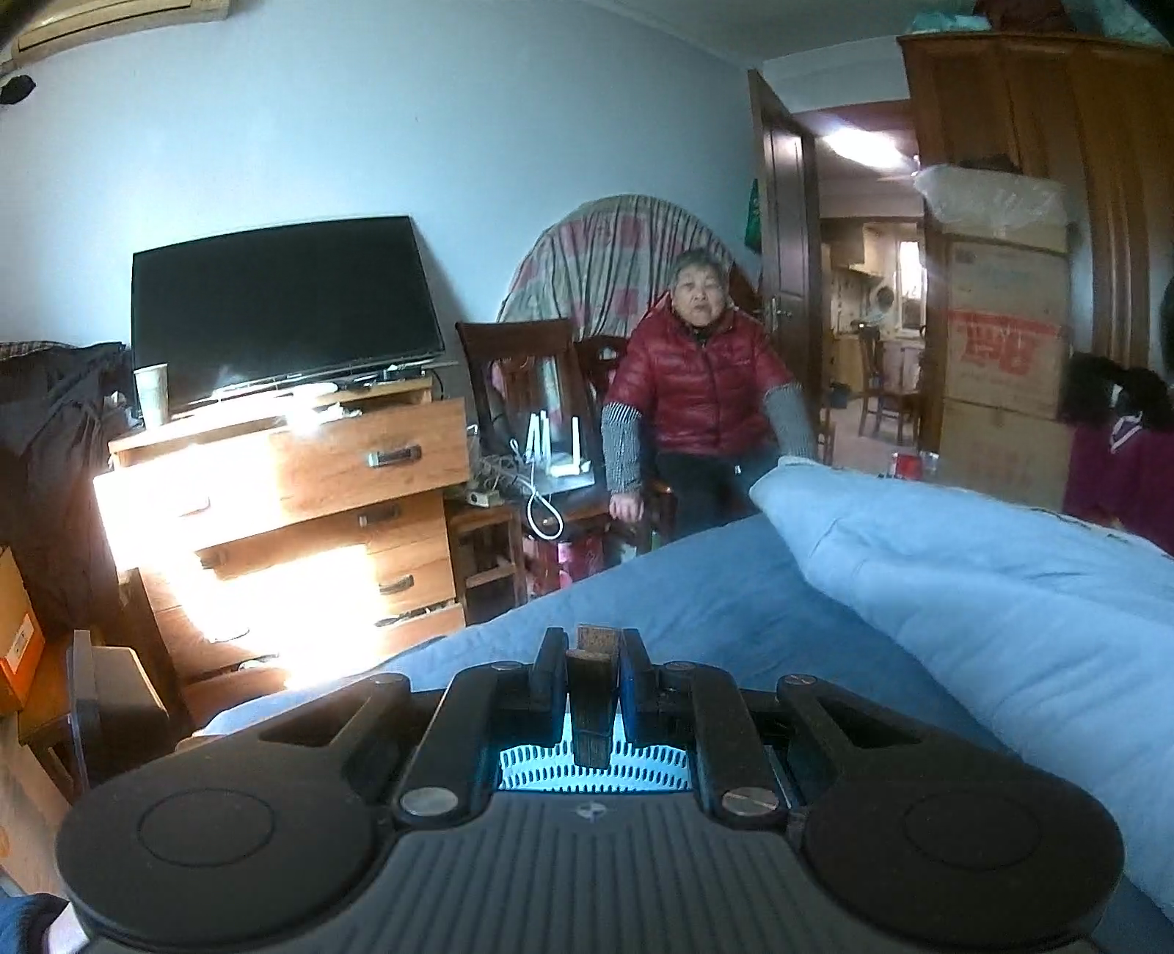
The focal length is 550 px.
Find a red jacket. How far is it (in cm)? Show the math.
Location: (698, 395)
Endpoints: (625, 355), (762, 399)
Size in the image = √((762 − 625)² + (399 − 355)²) = 144 px
Actual size ≈ 44.9 cm
Distance from the camera = focal length × actual size ÷ size in the image = 550 × 44.9 ÷ 144 = 171.5 cm
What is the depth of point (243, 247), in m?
1.204
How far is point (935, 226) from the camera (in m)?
1.377
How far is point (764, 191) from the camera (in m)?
1.919
